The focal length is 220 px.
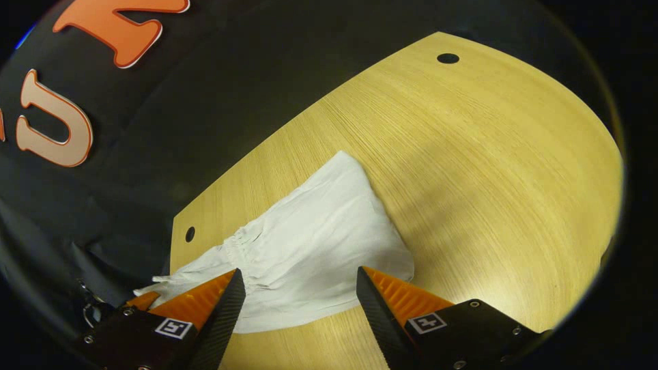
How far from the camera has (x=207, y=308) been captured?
82 millimetres

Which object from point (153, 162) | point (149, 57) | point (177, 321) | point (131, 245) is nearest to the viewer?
point (177, 321)

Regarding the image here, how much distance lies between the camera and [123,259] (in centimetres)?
55.8

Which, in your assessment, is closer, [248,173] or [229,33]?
[229,33]

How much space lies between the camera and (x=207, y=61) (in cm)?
30.5

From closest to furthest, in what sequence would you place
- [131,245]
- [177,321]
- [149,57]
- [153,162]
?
[177,321] → [149,57] → [153,162] → [131,245]

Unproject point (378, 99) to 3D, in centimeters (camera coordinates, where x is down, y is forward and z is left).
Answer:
(-20.1, 42.0, -11.0)

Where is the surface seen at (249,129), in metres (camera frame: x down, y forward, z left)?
(-0.161, 0.509, 0.198)

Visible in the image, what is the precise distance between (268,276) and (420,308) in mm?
293

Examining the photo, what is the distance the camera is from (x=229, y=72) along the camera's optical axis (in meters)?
0.349

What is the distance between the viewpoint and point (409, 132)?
347mm

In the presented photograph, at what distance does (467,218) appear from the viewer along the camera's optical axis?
9.61 inches

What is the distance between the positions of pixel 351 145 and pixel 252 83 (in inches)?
10.09

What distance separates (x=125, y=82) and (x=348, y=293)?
580mm

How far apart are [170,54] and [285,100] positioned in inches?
11.62

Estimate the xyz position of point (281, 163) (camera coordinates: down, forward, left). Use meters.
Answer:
(-0.057, 0.497, 0.110)

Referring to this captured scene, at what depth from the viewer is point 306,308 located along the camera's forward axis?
284mm

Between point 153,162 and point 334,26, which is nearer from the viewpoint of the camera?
point 334,26

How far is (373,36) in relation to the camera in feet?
1.296

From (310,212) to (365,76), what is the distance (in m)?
0.396

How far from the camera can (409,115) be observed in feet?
1.189

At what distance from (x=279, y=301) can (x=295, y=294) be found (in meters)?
0.036
